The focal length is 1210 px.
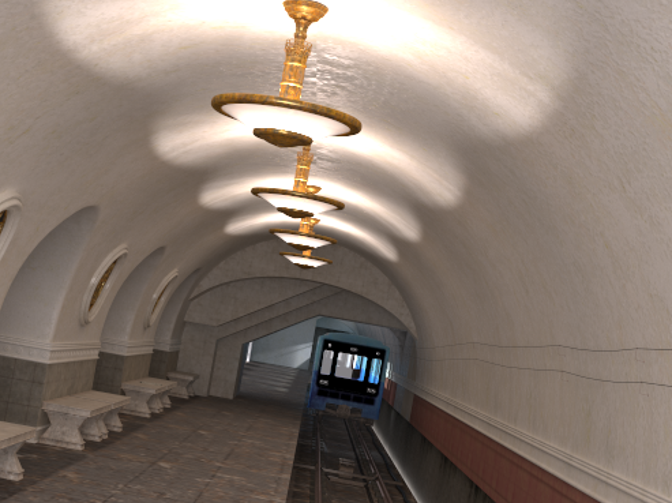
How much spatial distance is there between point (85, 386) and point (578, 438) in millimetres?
8656

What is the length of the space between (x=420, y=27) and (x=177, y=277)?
15.9 meters

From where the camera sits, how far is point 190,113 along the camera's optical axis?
1152cm

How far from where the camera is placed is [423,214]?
15392mm

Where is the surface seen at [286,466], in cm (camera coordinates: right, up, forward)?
(-69, -301, 1681)

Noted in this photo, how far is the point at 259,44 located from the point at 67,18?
6.53 ft

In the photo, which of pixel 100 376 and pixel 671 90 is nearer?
pixel 671 90

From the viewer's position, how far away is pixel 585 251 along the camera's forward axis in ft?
30.4

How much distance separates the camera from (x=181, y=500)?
12.0 meters

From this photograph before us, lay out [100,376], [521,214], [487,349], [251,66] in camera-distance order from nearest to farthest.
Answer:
[251,66] < [521,214] < [487,349] < [100,376]

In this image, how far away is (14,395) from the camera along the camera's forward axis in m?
14.4

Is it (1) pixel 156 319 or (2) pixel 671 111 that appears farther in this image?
(1) pixel 156 319

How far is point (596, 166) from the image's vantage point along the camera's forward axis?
7.80 meters

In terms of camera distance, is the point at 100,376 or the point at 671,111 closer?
the point at 671,111

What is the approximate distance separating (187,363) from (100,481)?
16340mm

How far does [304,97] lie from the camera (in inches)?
439

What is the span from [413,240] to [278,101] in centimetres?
1090

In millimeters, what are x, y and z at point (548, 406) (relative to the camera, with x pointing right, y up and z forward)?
(2106, -1546, 12136)

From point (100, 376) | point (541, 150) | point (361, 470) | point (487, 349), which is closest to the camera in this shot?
point (541, 150)

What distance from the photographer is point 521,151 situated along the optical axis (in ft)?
29.9

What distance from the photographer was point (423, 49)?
830cm

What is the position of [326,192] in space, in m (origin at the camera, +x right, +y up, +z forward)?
(-0.15, 0.87, 18.13)

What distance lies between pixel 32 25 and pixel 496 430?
9.45 meters
